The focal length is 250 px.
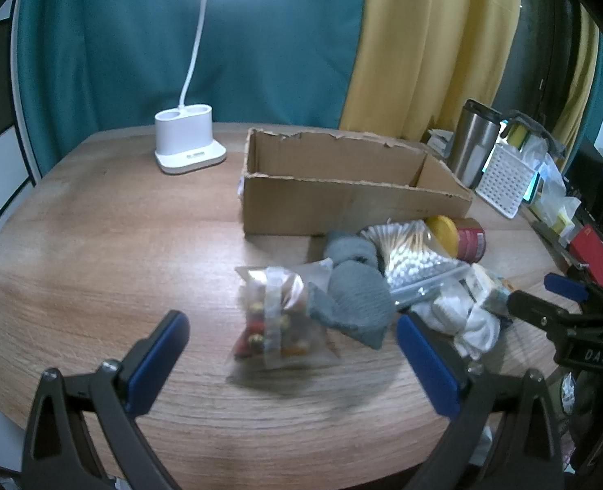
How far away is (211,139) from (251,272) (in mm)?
290

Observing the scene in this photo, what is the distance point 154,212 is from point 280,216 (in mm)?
149

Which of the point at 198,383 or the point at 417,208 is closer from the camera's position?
the point at 198,383

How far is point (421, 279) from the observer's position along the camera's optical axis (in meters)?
0.191

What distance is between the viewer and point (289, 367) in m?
0.158

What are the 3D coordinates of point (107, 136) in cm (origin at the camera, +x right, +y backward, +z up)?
(-43.4, -39.7, 24.7)

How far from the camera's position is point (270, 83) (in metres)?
0.431

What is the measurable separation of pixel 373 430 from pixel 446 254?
0.503ft

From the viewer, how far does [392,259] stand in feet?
0.656

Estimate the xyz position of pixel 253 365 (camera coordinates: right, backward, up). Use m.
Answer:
(-0.032, -0.155, -0.082)

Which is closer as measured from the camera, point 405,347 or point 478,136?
point 405,347

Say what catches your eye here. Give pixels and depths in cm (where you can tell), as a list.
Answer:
- grey sock [354,298]: 16.1 cm
- white desk lamp [189,143]: 32.7 cm
- clear snack bag [277,319]

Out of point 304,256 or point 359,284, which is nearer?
point 359,284

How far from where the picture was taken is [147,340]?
0.075 metres

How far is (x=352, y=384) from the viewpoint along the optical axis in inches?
6.04

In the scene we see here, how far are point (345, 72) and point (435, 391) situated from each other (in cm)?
55.1

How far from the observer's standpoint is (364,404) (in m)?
0.143

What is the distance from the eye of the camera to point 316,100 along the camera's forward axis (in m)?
0.476
